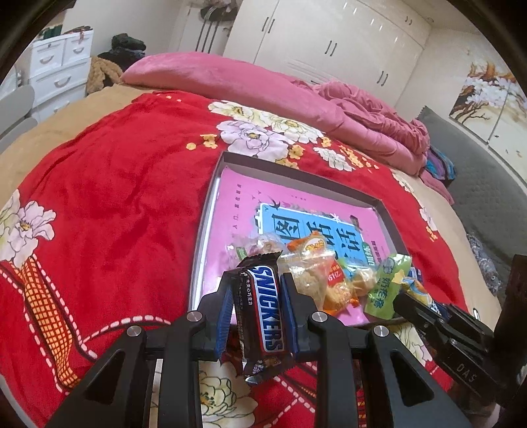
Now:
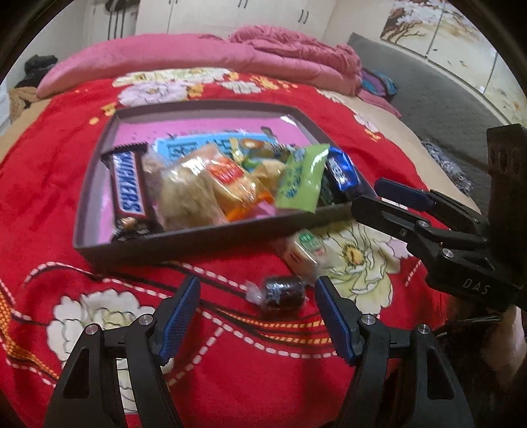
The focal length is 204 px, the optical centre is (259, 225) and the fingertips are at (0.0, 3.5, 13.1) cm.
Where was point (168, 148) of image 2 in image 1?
[273, 219]
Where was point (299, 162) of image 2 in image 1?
[387, 273]
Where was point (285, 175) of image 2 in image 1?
[374, 283]
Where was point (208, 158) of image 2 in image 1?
[317, 253]
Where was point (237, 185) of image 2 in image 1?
[337, 288]
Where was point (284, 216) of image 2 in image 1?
[370, 324]
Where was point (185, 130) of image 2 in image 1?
[288, 200]
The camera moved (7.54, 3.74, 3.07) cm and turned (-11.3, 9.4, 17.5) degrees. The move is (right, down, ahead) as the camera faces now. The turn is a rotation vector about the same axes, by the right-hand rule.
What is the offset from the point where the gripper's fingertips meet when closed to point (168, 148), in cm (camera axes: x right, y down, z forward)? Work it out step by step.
Same point in image 1: (273, 219)
Lens distortion: too large to triangulate
Estimated depth ≈ 21.6 cm
Right of the camera ≈ -11.0 cm
Down from the camera ≈ -9.3 cm
Offset = (right, down, depth) − fingertips = (-11.0, -9.3, 21.6) − (0.0, 3.5, 13.1) = (-11.0, -12.8, 8.5) cm
Between the fingers? no
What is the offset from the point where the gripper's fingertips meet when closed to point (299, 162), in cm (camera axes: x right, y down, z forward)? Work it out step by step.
Same point in image 1: (387, 273)
Lens distortion: too large to triangulate
Estimated depth ≈ 19.1 cm
Right of the camera ≈ 3.9 cm
Down from the camera ≈ -6.3 cm
Offset = (right, down, depth) − fingertips = (3.9, -6.3, 19.1) − (0.0, 3.5, 13.1) = (3.9, -9.8, 6.0) cm
Between the fingers? no
